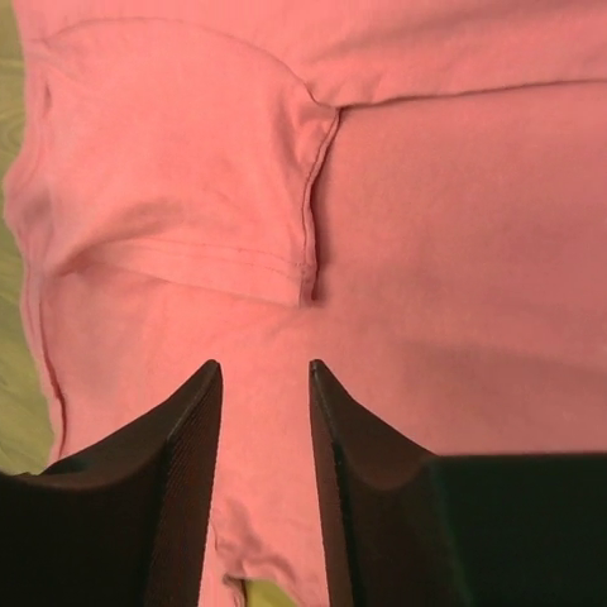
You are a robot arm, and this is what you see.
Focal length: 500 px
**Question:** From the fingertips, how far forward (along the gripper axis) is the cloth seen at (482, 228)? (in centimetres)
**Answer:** roughly 5.6 cm

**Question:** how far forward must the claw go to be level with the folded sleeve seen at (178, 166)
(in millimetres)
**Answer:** roughly 144 mm

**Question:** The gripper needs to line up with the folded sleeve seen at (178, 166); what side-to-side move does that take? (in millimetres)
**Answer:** left by 48 mm

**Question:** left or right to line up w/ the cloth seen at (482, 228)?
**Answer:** right

